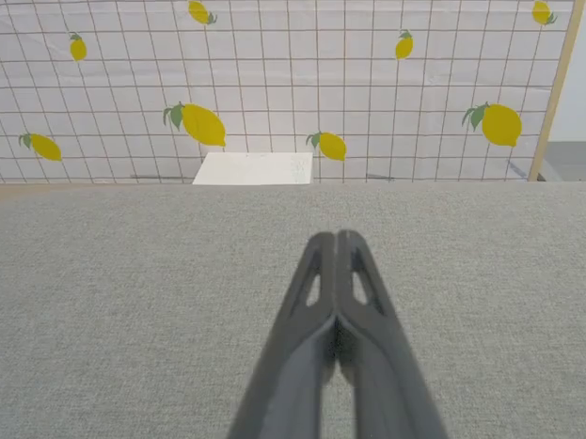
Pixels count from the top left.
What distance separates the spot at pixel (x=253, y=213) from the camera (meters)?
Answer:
Somewhere near 0.399 meters.
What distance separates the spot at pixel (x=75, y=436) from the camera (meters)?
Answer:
Somewhere near 0.236 meters.
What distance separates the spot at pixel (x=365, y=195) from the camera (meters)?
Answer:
Somewhere near 0.411 meters.
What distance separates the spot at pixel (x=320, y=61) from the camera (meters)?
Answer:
Somewhere near 0.839 meters.
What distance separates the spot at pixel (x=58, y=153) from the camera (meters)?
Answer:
Somewhere near 0.998 meters.
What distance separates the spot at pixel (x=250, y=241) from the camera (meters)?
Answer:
Somewhere near 0.362 meters.
